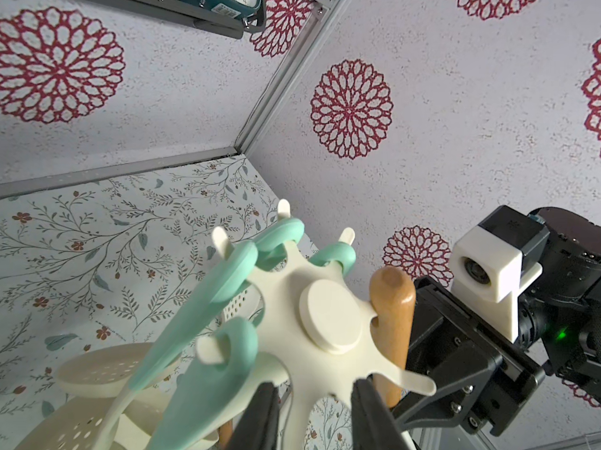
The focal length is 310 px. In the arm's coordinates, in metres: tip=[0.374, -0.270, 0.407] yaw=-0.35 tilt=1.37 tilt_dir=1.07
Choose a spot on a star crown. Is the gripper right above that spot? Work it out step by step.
Star crown: pixel (329, 315)
Where the gripper would land: (323, 396)
Error right in the image ≈ 0.001 m
Error up in the image ≈ 0.025 m
Image right, in the arm's axes = (cos(yaw), sin(yaw)) = (cos(-0.35), sin(-0.35)) = (0.939, -0.343)
Image up, in the arm's axes = (-sin(yaw), cos(yaw)) = (0.343, 0.939)
Move = error right * image right + error up * image up = 0.001 * (0.939, -0.343) + 0.025 * (0.343, 0.939) = (0.010, 0.023) m
Goal = tip + move = (0.374, -0.270) + (0.010, 0.023) = (0.384, -0.247) m
Length of the move = sqrt(0.010^2 + 0.023^2) = 0.025 m
Lined up (within 0.02 m)? 0.025 >= 0.02, so no
